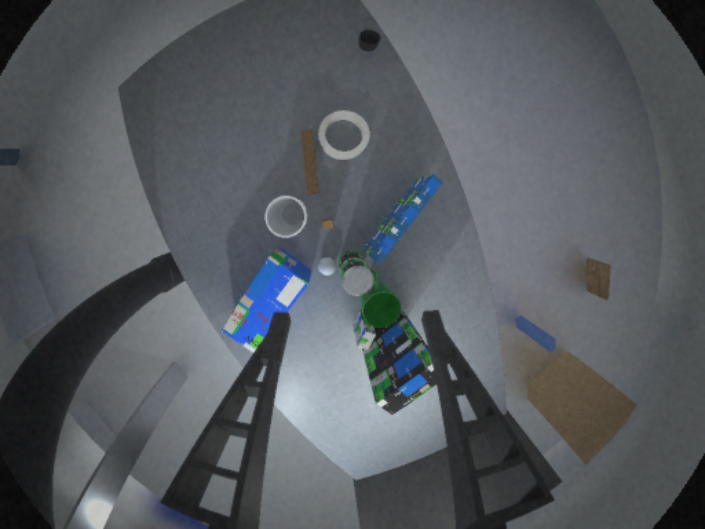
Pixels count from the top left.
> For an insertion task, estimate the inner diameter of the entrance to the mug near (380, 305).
~7.6 cm
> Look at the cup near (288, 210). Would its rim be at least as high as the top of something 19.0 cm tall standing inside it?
no
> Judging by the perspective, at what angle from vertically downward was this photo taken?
~15 deg
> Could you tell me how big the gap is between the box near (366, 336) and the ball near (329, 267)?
~11.6 cm
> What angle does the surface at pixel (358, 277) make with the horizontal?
~1 deg
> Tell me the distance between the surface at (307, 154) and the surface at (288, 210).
~12.0 cm
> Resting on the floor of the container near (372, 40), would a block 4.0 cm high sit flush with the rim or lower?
no
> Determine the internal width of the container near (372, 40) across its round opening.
~4.6 cm
